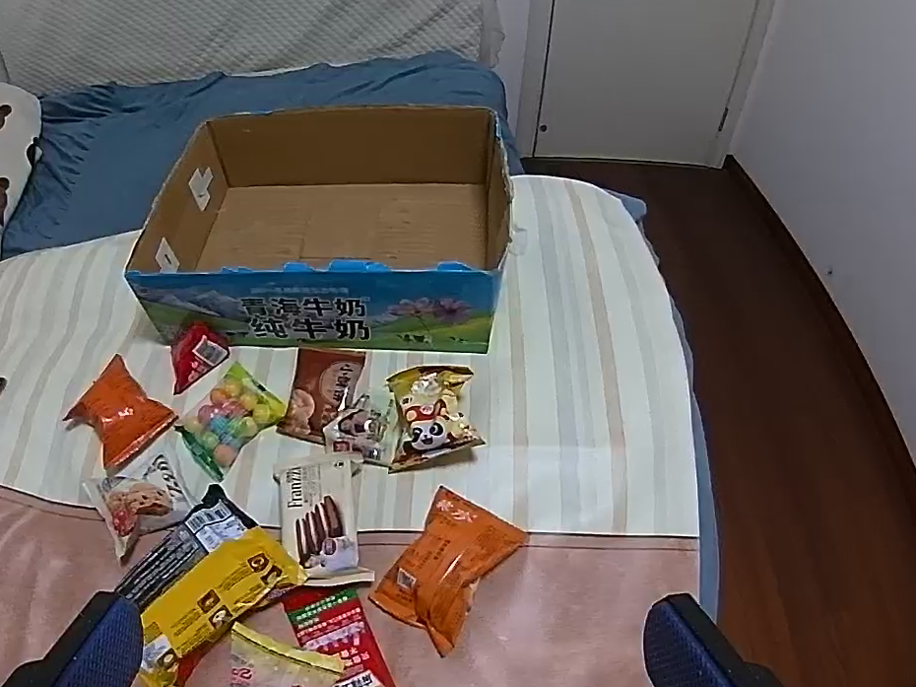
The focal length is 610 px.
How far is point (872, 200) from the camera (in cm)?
132.3
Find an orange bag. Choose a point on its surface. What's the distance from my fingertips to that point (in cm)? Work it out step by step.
Where the fingertips would meet: pixel (394, 590), depth ≈ 12.9 cm
Orange bag: pixel (446, 568), depth ≈ 44.9 cm
Ahead = object depth − fingertip depth = 44.9 − 12.9 = 32.0 cm
Right of the fingertips ≈ 4.2 cm
Down from the fingertips ≈ 7.3 cm
Straight-line distance = √(ahead² + right² + down²) = √(32.0² + 4.2² + 7.3²) = 33.1 cm
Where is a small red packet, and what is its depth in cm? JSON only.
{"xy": [197, 356], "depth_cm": 56.5}
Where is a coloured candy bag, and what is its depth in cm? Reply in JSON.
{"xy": [231, 417], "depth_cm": 53.3}
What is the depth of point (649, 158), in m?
2.095
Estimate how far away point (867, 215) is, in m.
1.364
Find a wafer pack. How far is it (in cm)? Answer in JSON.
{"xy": [320, 528], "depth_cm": 48.1}
